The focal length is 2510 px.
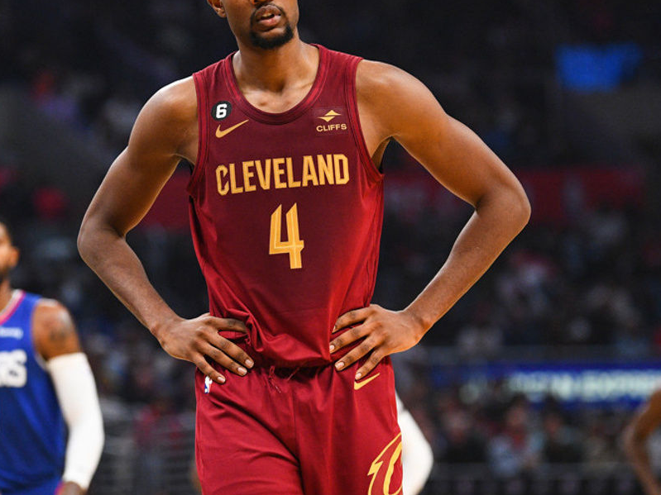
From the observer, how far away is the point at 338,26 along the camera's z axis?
150 ft

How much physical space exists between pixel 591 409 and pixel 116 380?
6.08 m

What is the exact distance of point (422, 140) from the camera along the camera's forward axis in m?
7.25

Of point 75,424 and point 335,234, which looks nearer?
point 335,234

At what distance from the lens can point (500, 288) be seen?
35.4m

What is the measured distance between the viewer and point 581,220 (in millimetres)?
39543

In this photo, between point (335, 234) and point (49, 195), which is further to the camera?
point (49, 195)

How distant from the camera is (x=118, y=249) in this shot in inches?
295

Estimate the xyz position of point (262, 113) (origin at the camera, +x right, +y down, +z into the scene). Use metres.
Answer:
(-0.19, -0.38, 7.06)

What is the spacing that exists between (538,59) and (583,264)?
9722 millimetres

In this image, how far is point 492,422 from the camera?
2884cm

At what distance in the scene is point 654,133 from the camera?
44.9 meters

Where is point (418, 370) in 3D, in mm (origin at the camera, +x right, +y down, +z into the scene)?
(1030, 1447, 29508)

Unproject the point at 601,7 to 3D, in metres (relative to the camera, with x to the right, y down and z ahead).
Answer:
(5.20, -4.62, 48.19)

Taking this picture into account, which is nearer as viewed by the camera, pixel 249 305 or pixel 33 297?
pixel 249 305

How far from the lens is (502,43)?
46.6 meters

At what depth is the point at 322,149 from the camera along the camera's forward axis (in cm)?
698

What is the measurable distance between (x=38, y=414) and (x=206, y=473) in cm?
473

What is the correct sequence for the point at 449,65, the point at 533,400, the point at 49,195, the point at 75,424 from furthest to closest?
the point at 449,65 → the point at 49,195 → the point at 533,400 → the point at 75,424

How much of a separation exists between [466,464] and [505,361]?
347cm

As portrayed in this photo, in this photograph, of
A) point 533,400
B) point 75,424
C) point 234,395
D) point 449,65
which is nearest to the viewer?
point 234,395

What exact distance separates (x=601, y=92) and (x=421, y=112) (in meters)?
38.0

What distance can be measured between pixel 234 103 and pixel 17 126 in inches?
1394
